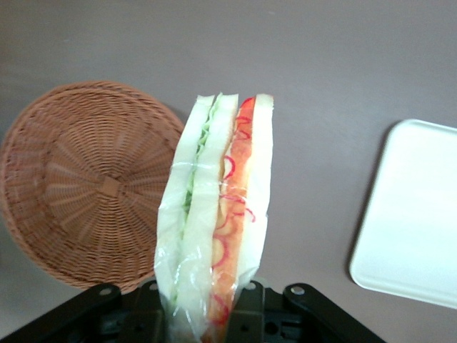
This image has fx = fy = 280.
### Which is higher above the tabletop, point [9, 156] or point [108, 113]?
point [9, 156]

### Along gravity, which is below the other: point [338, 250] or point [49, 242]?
point [338, 250]

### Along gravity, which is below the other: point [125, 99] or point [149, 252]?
point [149, 252]

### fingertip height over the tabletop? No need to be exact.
about 27 centimetres

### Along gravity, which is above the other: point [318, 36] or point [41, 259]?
point [41, 259]

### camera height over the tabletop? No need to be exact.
about 42 centimetres

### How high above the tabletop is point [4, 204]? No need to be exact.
about 5 centimetres

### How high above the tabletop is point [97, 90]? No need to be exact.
about 6 centimetres

